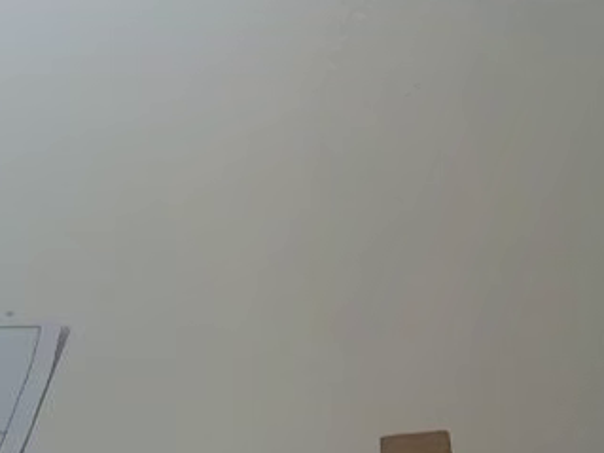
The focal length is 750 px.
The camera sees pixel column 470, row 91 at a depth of 31.5 centimeters.
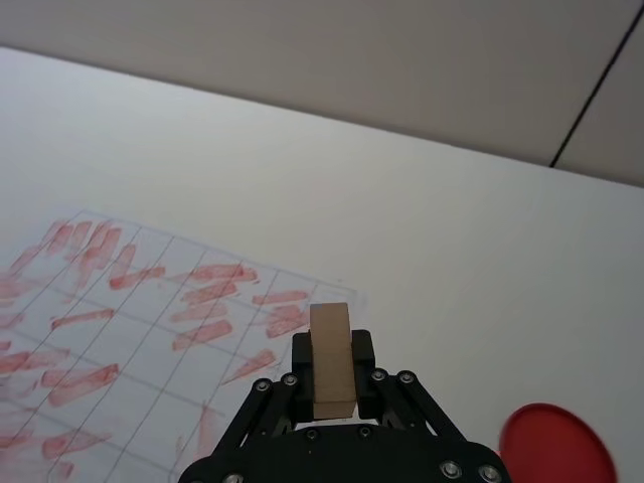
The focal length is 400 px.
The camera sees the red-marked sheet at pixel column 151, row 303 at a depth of 30.9 centimeters.
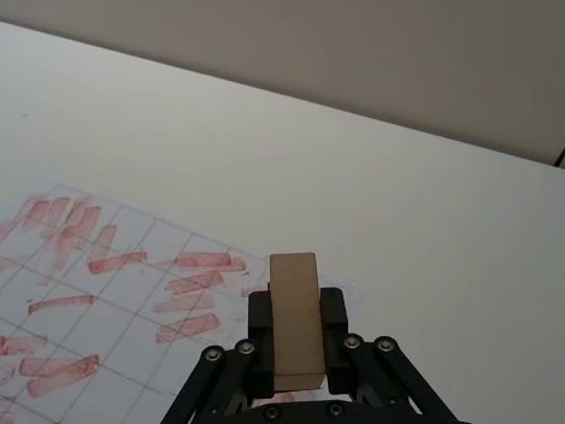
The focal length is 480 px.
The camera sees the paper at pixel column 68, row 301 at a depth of 34.0 centimeters.
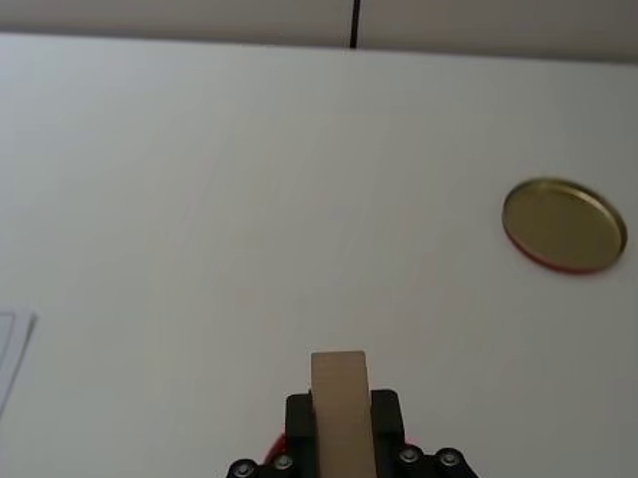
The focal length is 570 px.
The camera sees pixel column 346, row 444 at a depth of 15.5 centimeters.
